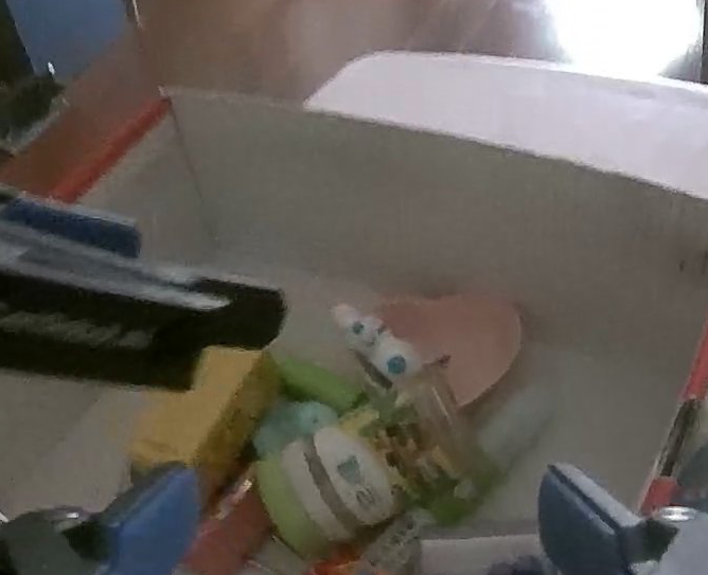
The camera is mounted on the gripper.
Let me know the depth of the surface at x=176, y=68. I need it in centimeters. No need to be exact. About 220 centimeters.
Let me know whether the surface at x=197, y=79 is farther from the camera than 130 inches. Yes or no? No.
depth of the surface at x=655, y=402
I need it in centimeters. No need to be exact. About 33 centimeters.
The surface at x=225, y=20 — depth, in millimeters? About 2366 millimeters.
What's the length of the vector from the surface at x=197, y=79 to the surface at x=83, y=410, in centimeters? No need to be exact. About 188 centimeters.
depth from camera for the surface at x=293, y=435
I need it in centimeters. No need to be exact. About 33 centimeters.
